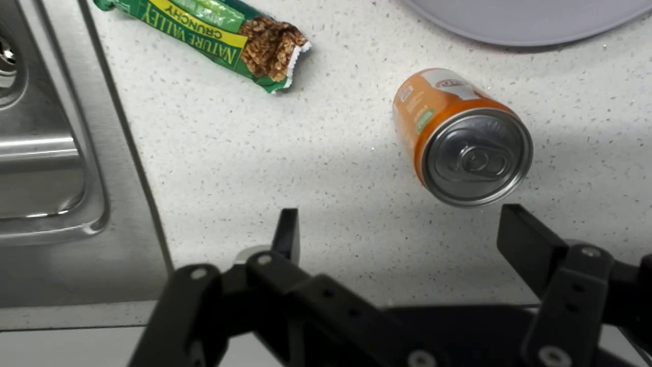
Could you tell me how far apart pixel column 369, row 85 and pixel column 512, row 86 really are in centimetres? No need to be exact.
around 10 cm
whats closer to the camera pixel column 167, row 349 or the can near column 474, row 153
pixel column 167, row 349
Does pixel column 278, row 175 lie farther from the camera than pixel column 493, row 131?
yes
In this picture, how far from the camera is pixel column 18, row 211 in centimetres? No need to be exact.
around 33 cm
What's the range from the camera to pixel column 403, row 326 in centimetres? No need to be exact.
around 8 cm
